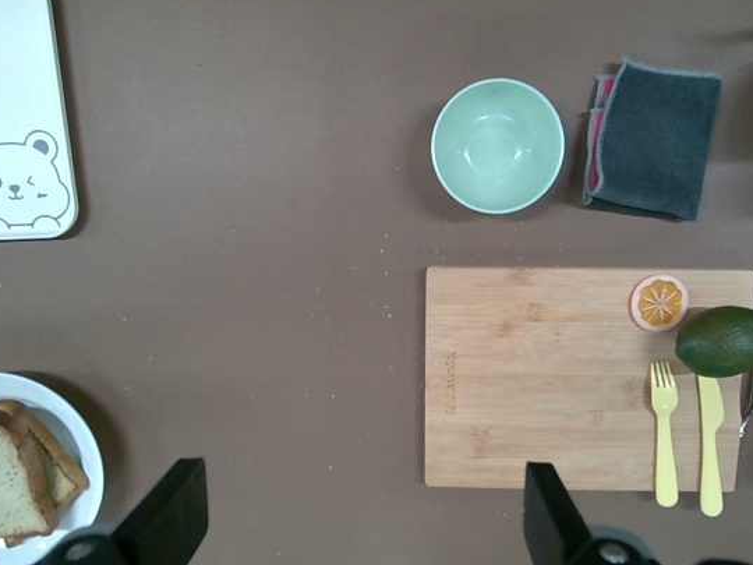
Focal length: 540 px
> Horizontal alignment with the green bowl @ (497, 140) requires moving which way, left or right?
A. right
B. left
A
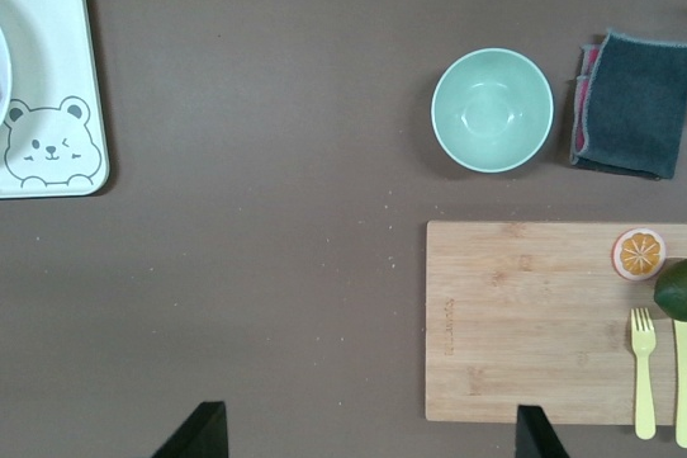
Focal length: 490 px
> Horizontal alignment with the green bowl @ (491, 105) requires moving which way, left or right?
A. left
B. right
B
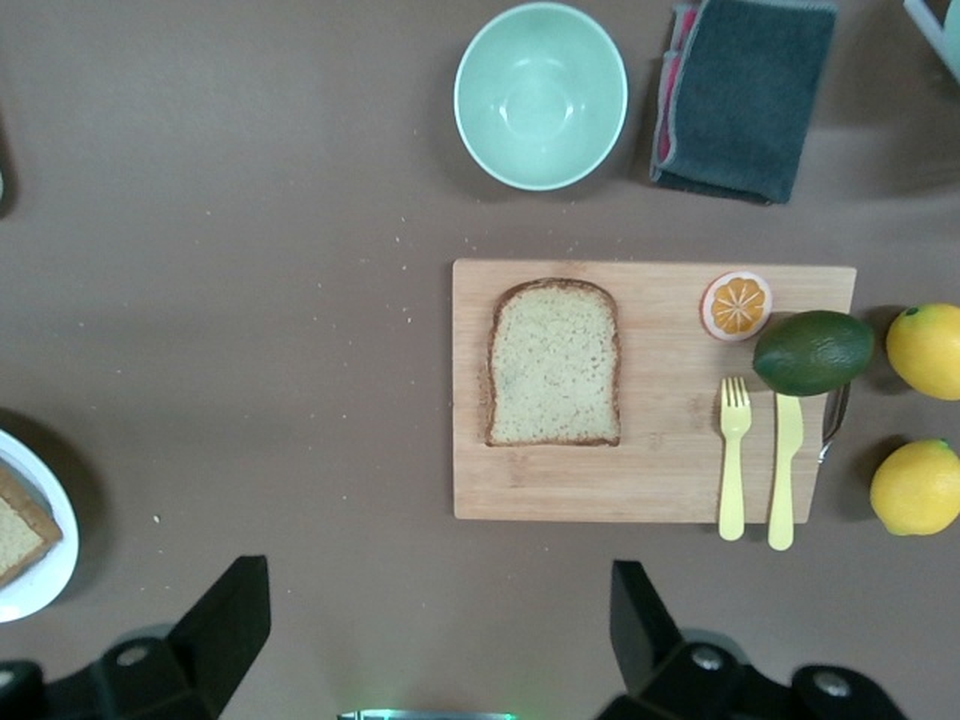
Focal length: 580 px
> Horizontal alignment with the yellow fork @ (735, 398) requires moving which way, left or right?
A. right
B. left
A
